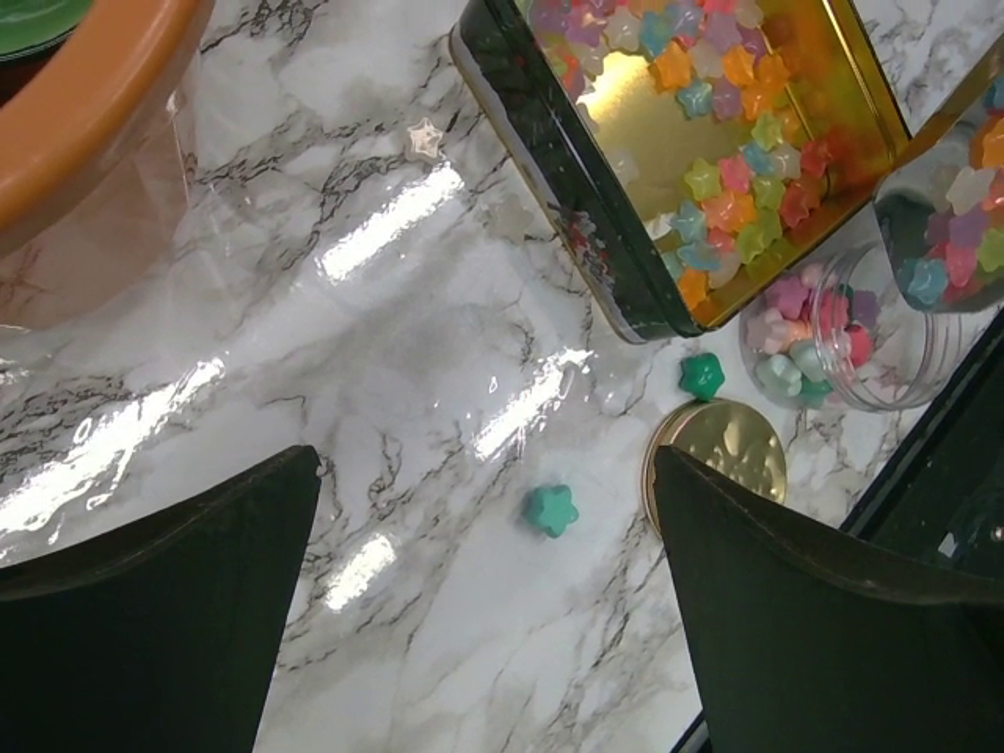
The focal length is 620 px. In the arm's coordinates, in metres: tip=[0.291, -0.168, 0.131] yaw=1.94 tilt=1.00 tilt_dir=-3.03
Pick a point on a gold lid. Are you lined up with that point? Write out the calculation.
Gold lid: at (723, 432)
Spot straight below the gripper: (390, 448)
Offset right in the image: about 0.166 m
Offset up in the image: about 0.005 m
Image right, in the arm's axes = (cos(yaw), sin(yaw)) = (cos(1.94), sin(1.94)) = (-0.361, 0.933)
Image up, in the arm's axes = (-sin(yaw), cos(yaw)) = (-0.933, -0.361)
Move = offset right * image right + offset up * image up = 0.166 * (-0.361, 0.933) + 0.005 * (-0.933, -0.361) = (-0.065, 0.153) m
New position = tip + move = (0.291, -0.168) + (-0.065, 0.153) = (0.226, -0.015) m
Distance to move = sqrt((-0.065)^2 + 0.153^2) = 0.166 m
Lined up (within 0.02 m)? 0.166 >= 0.02, so no
